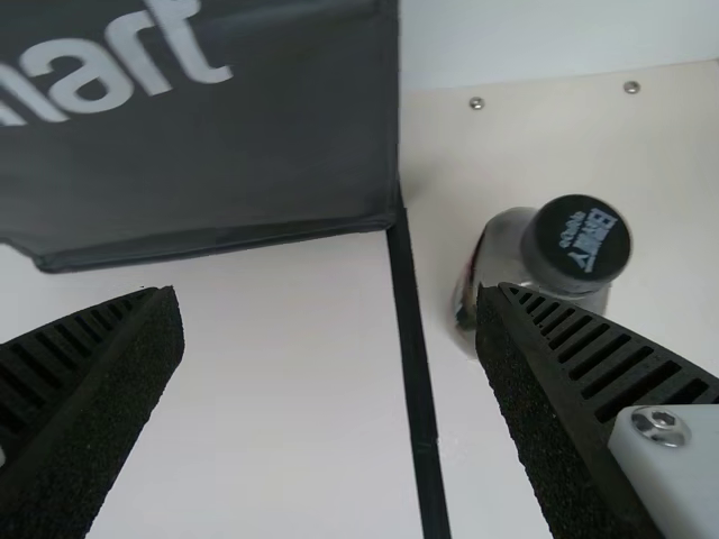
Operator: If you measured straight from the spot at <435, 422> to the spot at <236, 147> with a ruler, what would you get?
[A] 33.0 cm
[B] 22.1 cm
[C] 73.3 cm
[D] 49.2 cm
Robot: [B] 22.1 cm
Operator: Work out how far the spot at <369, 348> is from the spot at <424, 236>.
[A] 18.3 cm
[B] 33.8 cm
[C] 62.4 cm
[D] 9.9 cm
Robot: [D] 9.9 cm
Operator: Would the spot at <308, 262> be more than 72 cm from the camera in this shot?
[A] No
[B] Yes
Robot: [A] No
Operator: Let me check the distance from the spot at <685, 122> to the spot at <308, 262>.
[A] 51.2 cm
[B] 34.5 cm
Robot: [B] 34.5 cm
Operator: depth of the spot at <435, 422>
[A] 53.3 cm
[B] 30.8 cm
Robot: [B] 30.8 cm
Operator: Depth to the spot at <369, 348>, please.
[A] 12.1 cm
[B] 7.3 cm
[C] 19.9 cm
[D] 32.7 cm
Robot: [D] 32.7 cm
